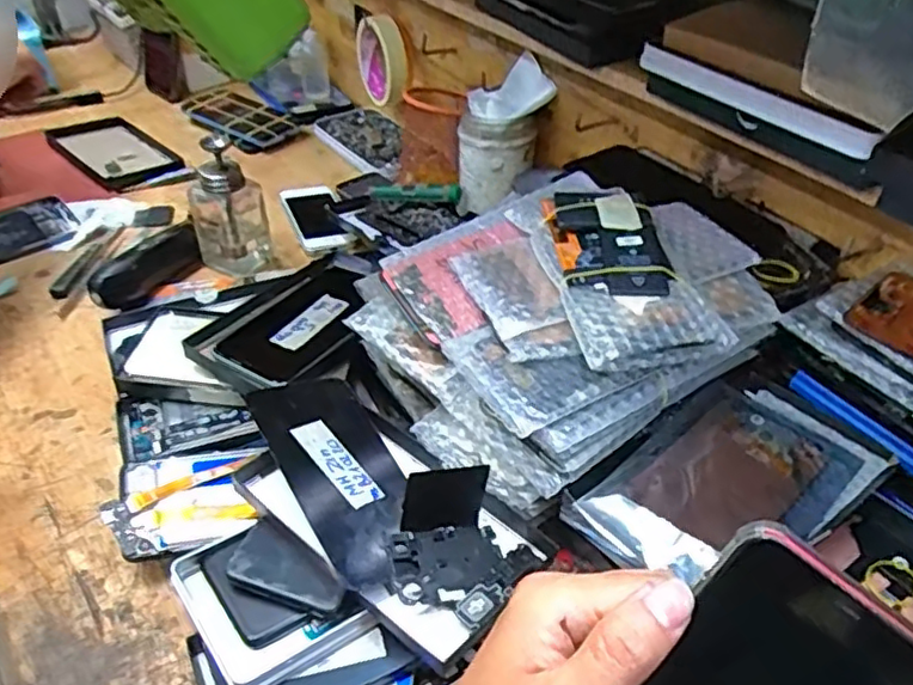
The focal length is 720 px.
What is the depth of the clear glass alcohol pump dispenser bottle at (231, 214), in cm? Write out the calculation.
Endpoints: (210, 133), (243, 279)
Physical size ≈ 14.4 cm
Size in pixels = √((243 − 210)² + (279 − 133)²) = 150 px
Depth = focal length × physical size ÷ size in pixels = 720 × 14.4 ÷ 150 = 69.1 cm
